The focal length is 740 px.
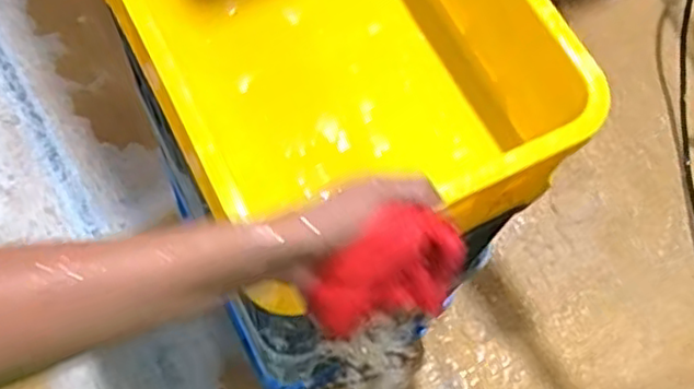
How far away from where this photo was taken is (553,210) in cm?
159.8

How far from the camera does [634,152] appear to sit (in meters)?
1.637

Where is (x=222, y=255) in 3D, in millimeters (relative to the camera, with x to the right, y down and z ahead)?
(-73, 36, 438)

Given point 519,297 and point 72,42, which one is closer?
point 519,297

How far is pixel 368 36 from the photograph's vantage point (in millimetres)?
873

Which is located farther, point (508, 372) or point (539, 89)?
point (508, 372)

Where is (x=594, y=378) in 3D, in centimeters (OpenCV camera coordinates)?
(49.4, 36.8, 147.7)

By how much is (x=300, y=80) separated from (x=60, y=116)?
97.4 centimetres

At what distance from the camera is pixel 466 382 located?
57.02 inches

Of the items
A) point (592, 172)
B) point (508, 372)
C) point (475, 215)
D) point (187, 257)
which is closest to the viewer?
point (187, 257)

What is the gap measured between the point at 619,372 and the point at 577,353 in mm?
90

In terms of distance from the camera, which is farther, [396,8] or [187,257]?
[396,8]

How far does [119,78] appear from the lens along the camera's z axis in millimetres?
1645

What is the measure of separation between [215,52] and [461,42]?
281 mm

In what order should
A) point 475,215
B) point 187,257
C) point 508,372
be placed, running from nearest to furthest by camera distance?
point 187,257 < point 475,215 < point 508,372

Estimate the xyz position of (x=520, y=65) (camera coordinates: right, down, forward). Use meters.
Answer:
(0.198, -0.148, 0.846)

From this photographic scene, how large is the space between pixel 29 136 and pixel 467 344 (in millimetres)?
1032

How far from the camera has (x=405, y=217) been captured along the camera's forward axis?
17.90 inches

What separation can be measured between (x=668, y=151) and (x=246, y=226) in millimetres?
1403

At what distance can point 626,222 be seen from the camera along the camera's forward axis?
159.2cm

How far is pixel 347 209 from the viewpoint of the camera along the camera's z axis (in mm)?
454

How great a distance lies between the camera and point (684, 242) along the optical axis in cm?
157.0

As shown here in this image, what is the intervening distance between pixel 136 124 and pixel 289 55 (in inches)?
32.51
